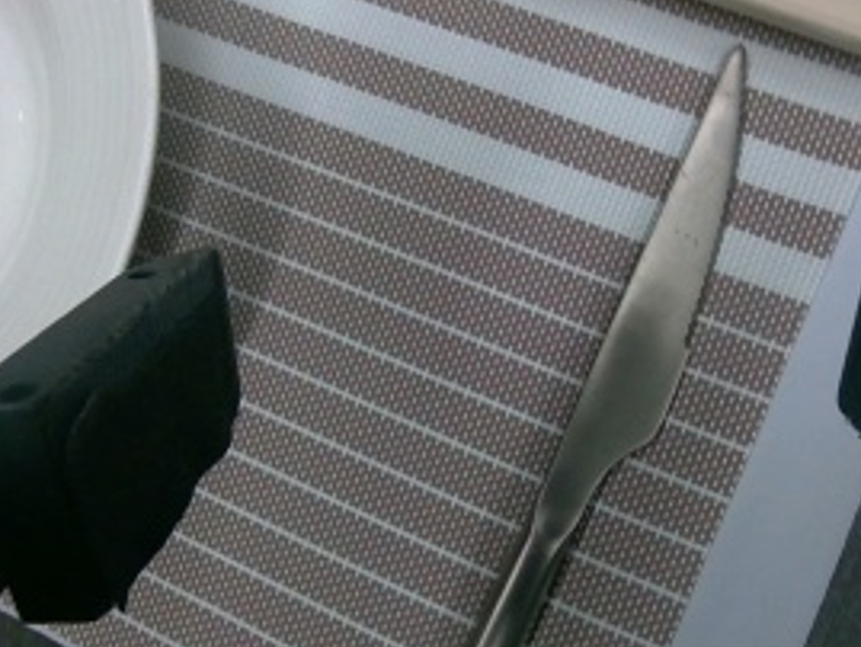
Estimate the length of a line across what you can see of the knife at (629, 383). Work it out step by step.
Actual size ≈ 2.0 cm
Opposite edges: (593, 368), (670, 401)
Size in the image = √((670 - 593)² + (401 - 368)²) = 84 px
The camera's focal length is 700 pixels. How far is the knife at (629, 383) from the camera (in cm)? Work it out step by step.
Depth = focal length × actual size / size in the image = 700 × 2.0 / 84 = 16.7 cm
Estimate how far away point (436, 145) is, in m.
0.180
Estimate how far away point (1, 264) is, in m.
0.180
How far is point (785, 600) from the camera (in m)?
0.163
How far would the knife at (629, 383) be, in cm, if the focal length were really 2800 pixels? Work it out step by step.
Depth = focal length × actual size / size in the image = 2800 × 2.0 / 84 = 66.7 cm
